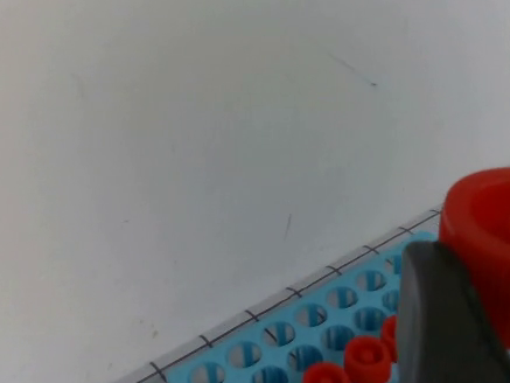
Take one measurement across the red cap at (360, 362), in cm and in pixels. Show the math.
Real span ~ 3.3 cm
Edge pixels: (344, 362), (390, 362)
Span in the image = 390 - 344 = 46 px
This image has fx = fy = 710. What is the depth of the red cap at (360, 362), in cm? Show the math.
Distance = focal length * real span / span in the image = 710 * 3.3 / 46 = 50.9 cm
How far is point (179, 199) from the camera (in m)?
0.54
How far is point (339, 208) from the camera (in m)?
0.66
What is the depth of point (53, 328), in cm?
52.1
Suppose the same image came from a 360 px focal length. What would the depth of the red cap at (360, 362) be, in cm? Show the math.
Distance = focal length * real span / span in the image = 360 * 3.3 / 46 = 25.8 cm
